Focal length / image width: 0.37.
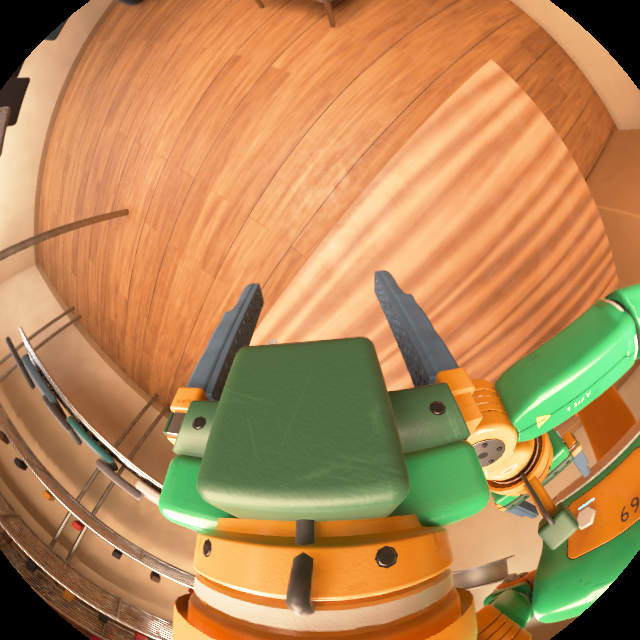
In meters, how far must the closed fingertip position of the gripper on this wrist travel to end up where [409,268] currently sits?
0.269

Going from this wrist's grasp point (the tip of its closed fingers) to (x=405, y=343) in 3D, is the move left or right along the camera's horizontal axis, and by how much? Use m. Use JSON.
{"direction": "right", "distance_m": 0.041}

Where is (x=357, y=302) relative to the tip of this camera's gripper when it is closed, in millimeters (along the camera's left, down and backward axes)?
(-69, -8, -257)

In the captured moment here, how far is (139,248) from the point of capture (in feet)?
4.245

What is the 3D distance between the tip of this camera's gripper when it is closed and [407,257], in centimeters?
26.4

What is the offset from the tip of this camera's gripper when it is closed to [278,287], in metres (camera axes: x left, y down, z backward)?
(0.224, -0.153, -1.100)

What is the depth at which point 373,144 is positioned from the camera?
847 mm

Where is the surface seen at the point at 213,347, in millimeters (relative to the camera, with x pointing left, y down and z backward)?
(51, 13, -105)

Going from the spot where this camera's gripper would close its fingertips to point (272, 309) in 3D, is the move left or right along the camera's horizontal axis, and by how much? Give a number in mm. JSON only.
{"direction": "left", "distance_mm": 92}

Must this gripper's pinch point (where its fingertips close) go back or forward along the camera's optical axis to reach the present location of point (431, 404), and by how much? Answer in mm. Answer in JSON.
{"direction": "back", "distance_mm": 110}

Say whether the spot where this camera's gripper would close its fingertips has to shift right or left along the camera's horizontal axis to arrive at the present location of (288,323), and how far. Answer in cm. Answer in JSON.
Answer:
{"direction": "left", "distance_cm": 6.1}

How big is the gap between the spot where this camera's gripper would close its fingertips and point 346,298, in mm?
262

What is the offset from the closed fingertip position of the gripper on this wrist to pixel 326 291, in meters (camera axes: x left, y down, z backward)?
(-0.013, -0.028, -0.258)

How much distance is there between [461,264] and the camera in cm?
35.5

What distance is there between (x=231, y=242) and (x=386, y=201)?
1.061 metres

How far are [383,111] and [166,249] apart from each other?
4.799 ft

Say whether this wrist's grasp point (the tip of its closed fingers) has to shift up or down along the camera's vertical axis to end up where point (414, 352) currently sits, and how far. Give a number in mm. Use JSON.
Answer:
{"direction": "down", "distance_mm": 37}

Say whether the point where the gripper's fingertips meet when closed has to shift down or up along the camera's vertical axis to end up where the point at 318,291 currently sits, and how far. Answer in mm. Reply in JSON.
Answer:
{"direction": "up", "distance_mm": 28}

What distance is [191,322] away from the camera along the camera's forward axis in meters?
1.503

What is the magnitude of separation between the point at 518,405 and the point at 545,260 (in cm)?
41.9
